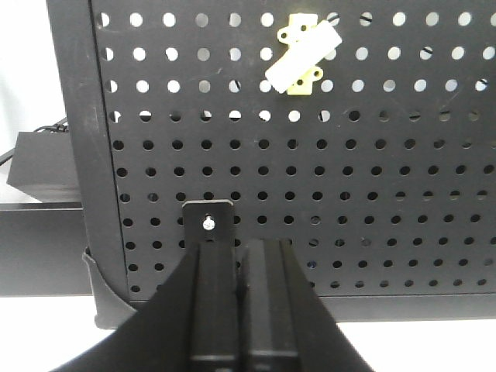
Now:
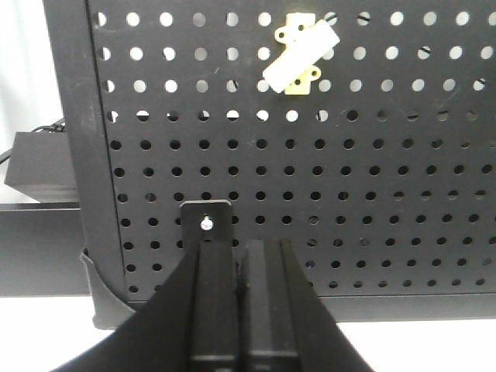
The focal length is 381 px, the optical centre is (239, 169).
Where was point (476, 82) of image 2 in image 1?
[478, 82]
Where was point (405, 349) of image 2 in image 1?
[407, 349]
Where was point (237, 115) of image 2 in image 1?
[239, 115]
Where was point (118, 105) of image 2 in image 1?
[120, 105]
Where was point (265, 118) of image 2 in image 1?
[267, 119]
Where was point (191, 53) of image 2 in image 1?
[193, 53]
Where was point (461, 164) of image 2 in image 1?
[463, 164]
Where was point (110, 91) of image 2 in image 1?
[113, 91]
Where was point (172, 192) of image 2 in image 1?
[174, 192]
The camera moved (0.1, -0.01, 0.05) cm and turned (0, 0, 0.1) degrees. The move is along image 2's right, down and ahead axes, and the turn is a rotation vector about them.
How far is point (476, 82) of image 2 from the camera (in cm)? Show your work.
In image 1: (478, 82)
Lens distortion: small
With the camera's turn undone = (478, 82) rotated by (0, 0, -0.1) degrees = (478, 82)
Disparity in x = 478 − 476 = 2 px, too small to triangulate
Depth by eye ≈ 19.9 cm
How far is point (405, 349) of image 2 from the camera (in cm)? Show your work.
In image 1: (407, 349)
Lens distortion: small
With the camera's turn undone = (407, 349) rotated by (0, 0, -0.1) degrees = (407, 349)
Disparity in x = 407 − 405 = 2 px, too small to triangulate
Depth by eye ≈ 24.3 cm
